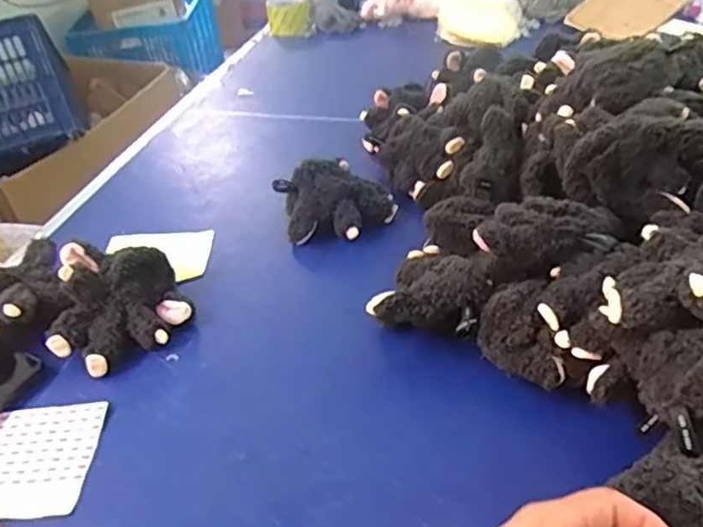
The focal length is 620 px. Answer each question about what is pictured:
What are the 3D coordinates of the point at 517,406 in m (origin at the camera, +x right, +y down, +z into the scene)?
(0.132, 0.113, 0.491)

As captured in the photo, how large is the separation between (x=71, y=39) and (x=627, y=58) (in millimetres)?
1801

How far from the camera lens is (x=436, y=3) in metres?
1.21

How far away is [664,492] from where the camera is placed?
35.4 centimetres

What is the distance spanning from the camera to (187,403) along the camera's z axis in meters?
0.54

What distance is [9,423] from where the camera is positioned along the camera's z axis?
530 mm

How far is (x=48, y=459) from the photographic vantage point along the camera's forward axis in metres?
0.51

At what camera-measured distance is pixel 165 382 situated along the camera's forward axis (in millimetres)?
558

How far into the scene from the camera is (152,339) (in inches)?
22.95

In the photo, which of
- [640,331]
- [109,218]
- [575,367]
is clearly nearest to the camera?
[640,331]

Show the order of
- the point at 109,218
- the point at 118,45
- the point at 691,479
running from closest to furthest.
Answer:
the point at 691,479, the point at 109,218, the point at 118,45

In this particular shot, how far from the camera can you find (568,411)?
1.561 ft

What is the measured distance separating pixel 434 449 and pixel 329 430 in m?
0.09

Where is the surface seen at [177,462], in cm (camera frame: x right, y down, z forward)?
(-13.5, 15.5, 49.1)

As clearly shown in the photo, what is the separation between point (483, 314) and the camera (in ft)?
1.69

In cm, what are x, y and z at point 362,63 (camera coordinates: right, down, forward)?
(2.2, -38.2, 118.2)

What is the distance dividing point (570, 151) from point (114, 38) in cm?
182.0

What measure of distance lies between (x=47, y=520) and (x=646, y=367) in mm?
440

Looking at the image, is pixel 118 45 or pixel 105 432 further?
pixel 118 45

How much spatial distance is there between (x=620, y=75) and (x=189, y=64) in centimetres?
182.3

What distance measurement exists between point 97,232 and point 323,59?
2.099 feet

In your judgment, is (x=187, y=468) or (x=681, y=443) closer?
(x=681, y=443)

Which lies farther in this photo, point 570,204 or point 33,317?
point 33,317
